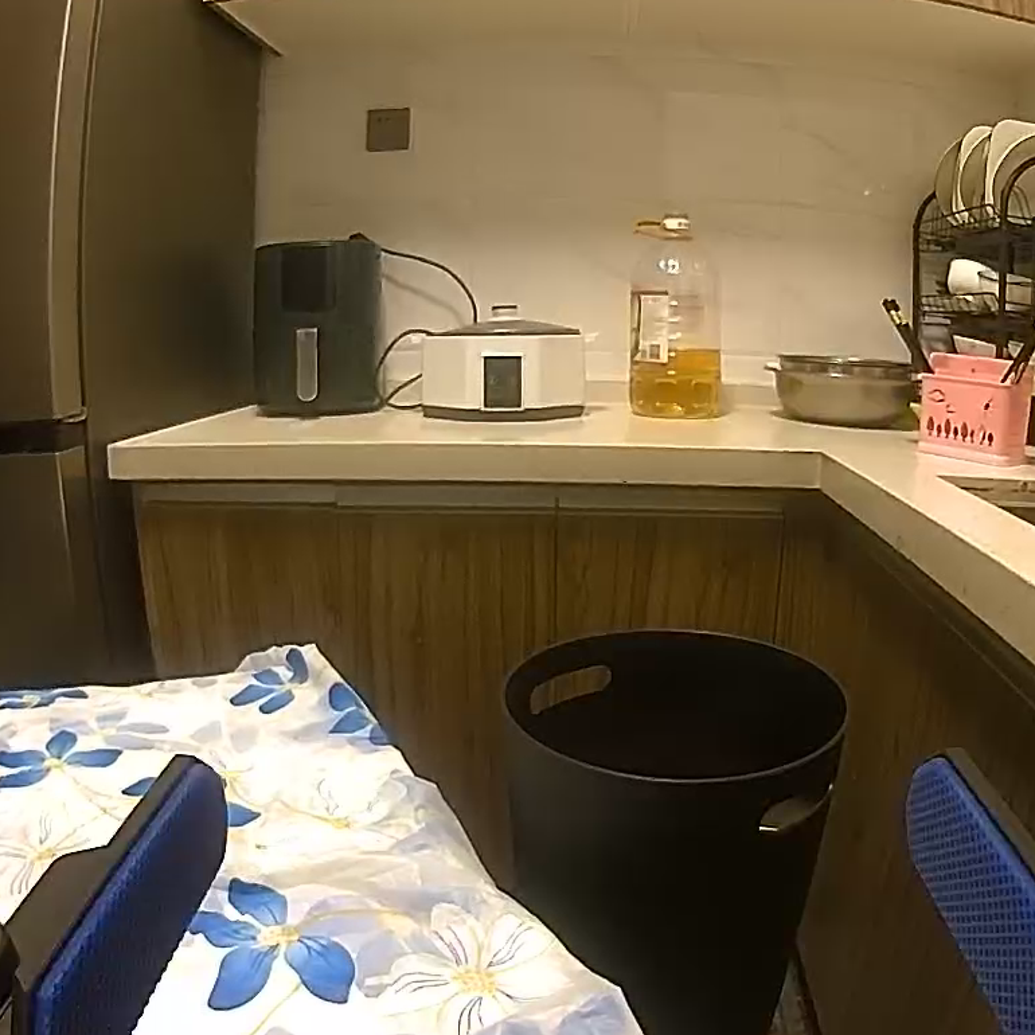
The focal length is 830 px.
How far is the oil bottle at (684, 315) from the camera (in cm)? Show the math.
Real size ≈ 15.2 cm
Edge pixels: (629, 315), (718, 315)
Apparent size = 718 - 629 = 89 px
Distance = focal length · real size / apparent size = 830 · 15.2 / 89 = 141.8 cm
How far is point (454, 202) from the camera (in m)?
1.511
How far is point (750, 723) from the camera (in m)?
0.613
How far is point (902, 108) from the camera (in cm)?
142.1
